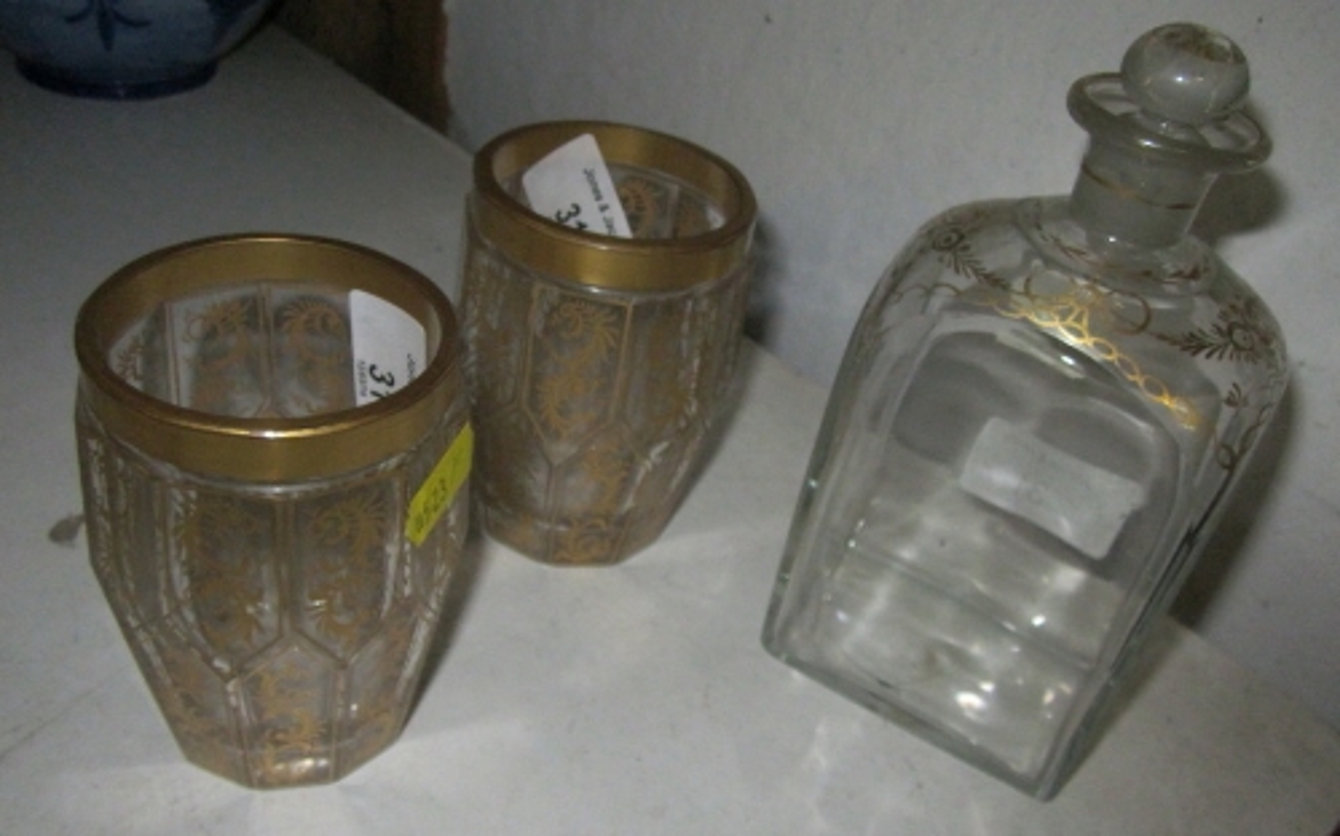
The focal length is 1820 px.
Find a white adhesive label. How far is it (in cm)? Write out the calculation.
Pixel: (1049, 489)
Opposite edges: (971, 451), (1124, 523)
Apparent span = √((1124 - 971)² + (523 - 451)²) = 169 px
Real span ≈ 4.5 cm
Distance = focal length × real span / apparent span = 1820 × 4.5 / 169 = 48.5 cm
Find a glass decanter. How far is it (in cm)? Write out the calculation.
Pixel: (1038, 432)
Opposite edges: (904, 722), (1220, 36)
Apparent span = √((1220 - 904)² + (722 - 36)²) = 755 px
Real span ≈ 19.8 cm
Distance = focal length × real span / apparent span = 1820 × 19.8 / 755 = 47.7 cm
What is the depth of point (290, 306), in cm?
43.2
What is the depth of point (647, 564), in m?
0.508
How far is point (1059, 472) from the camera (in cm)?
48.2
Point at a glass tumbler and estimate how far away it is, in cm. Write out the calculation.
Pixel: (274, 494)
Opposite edges: (258, 237), (296, 783)
Apparent span = √((296 - 258)² + (783 - 237)²) = 547 px
Real span ≈ 12.1 cm
Distance = focal length × real span / apparent span = 1820 × 12.1 / 547 = 40.3 cm
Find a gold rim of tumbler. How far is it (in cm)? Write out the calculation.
Pixel: (263, 432)
Opposite edges: (76, 352), (451, 371)
Apparent span = √((451 - 76)² + (371 - 352)²) = 375 px
Real span ≈ 7.8 cm
Distance = focal length × real span / apparent span = 1820 × 7.8 / 375 = 37.9 cm
